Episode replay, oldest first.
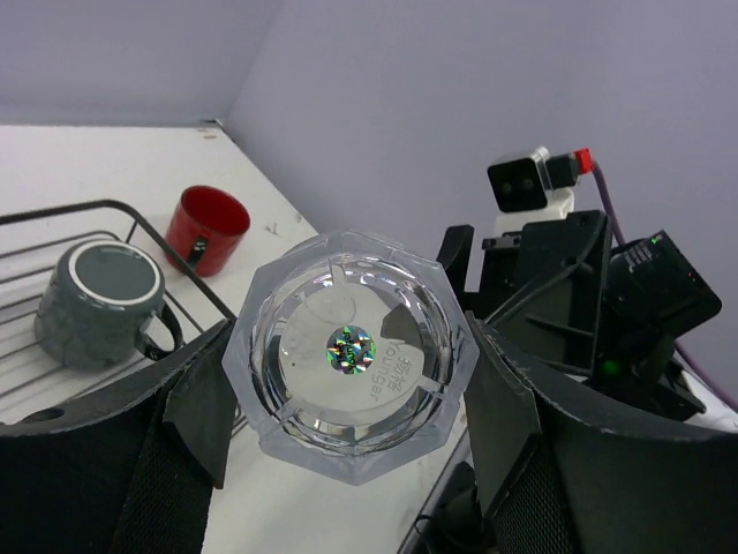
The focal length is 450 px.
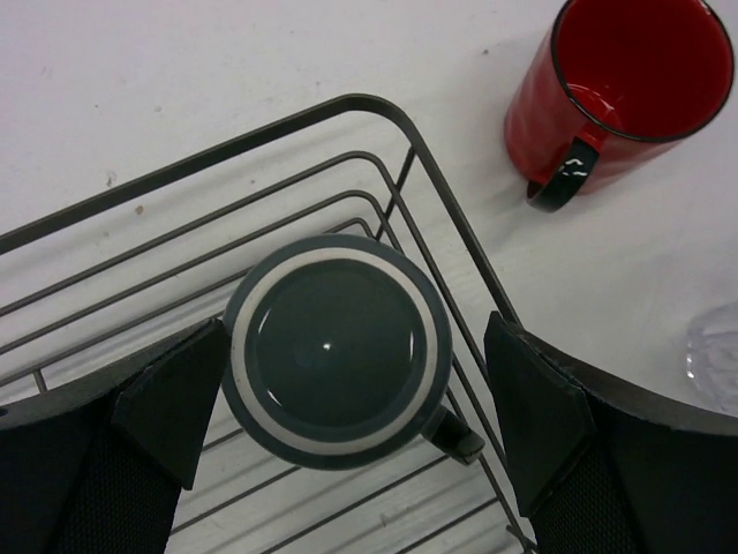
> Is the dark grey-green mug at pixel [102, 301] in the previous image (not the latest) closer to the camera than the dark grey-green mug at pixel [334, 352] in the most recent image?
no
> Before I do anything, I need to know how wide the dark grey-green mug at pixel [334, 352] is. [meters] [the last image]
0.077 m
